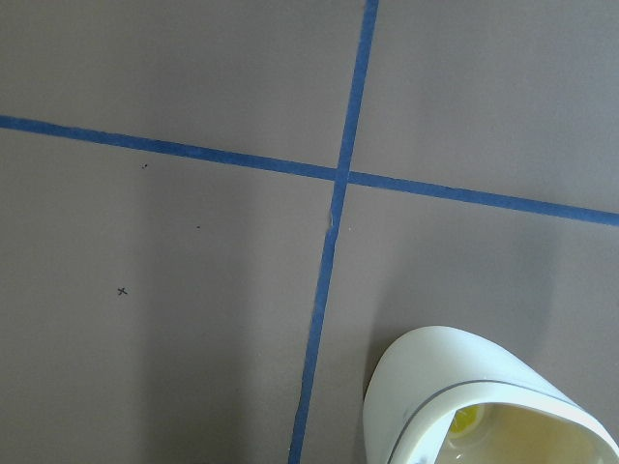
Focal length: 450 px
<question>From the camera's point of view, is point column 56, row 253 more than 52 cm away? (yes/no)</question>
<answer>No.</answer>
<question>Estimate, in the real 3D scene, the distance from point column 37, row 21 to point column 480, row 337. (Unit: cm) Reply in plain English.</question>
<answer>It comes to 43.5 cm.</answer>
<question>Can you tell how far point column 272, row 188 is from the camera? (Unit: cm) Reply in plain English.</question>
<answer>Roughly 36.5 cm.</answer>
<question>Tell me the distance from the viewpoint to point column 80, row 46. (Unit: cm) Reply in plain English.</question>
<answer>I'd say 35.4 cm.</answer>
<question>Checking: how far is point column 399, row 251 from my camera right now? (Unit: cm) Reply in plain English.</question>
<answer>Maybe 37.0 cm.</answer>
